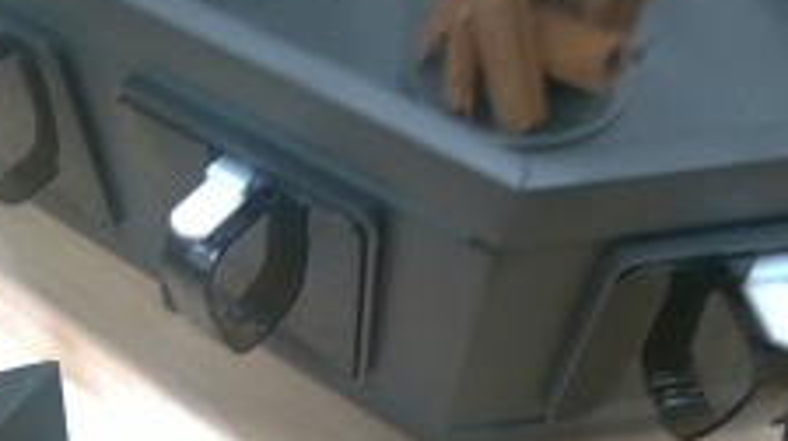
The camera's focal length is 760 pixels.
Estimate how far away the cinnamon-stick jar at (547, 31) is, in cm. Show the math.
Actual size ≈ 5.3 cm
Endpoints: (411, 31), (649, 31)
Size in pixels = 649 - 411 = 238 px
Depth = focal length · actual size / size in pixels = 760 · 5.3 / 238 = 16.9 cm
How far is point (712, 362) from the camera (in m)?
0.19
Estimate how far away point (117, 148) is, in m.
0.22
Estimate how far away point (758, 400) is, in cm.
17.6
